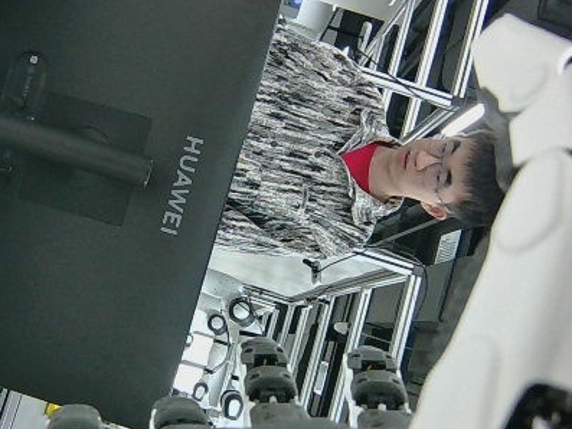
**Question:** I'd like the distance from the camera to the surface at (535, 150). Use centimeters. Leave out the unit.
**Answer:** 19.5

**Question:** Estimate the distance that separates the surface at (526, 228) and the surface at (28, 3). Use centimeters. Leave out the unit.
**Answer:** 69.0

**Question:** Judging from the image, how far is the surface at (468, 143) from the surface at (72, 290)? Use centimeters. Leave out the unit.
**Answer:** 93.3

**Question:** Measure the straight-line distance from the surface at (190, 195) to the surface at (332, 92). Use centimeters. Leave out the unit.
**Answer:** 102.2

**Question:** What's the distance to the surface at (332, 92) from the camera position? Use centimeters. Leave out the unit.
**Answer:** 167.2

